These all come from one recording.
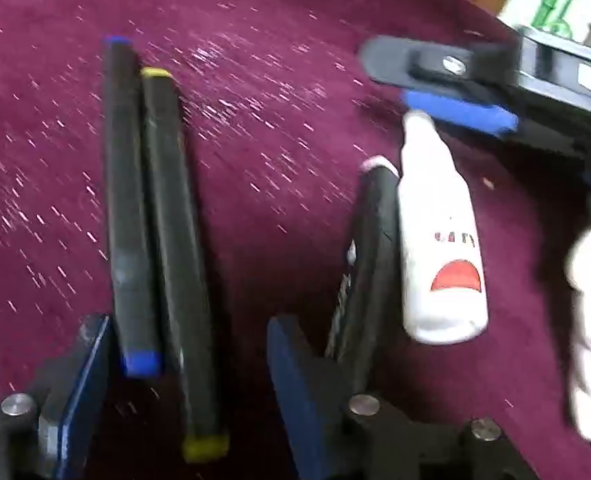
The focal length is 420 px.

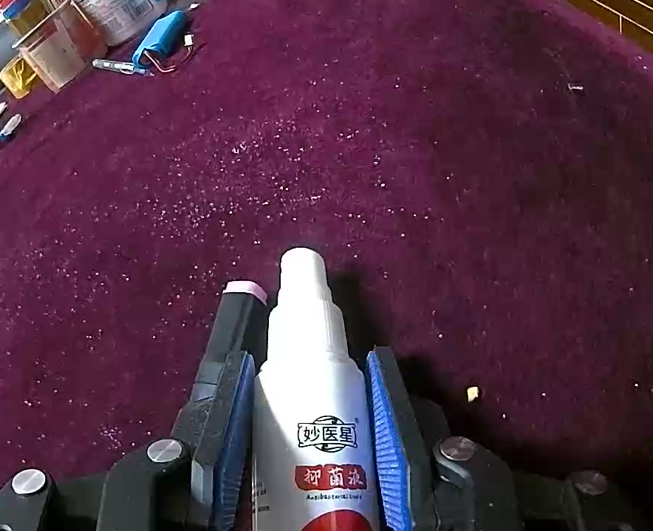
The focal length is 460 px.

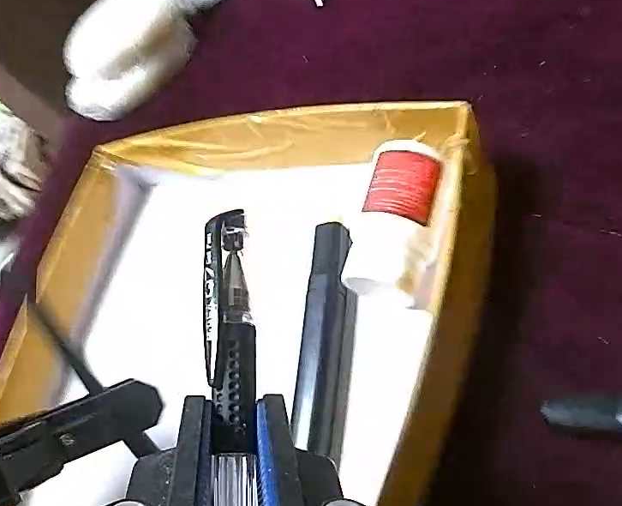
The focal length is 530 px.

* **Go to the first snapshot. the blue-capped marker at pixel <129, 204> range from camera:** 125 millimetres
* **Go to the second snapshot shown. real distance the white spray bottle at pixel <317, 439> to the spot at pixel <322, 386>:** 13 millimetres
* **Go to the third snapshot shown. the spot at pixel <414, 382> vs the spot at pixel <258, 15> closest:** the spot at pixel <414, 382>
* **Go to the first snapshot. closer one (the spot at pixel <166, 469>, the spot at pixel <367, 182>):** the spot at pixel <166, 469>
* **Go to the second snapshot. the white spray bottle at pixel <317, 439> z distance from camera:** 95 millimetres
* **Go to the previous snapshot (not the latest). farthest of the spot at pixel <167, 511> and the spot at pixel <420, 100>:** the spot at pixel <420, 100>
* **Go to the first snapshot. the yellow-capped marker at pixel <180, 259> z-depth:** 123 millimetres
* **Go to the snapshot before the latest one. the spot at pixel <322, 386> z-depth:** 103 millimetres
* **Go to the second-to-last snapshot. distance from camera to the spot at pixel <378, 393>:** 99 millimetres
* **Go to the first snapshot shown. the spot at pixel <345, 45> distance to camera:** 227 millimetres
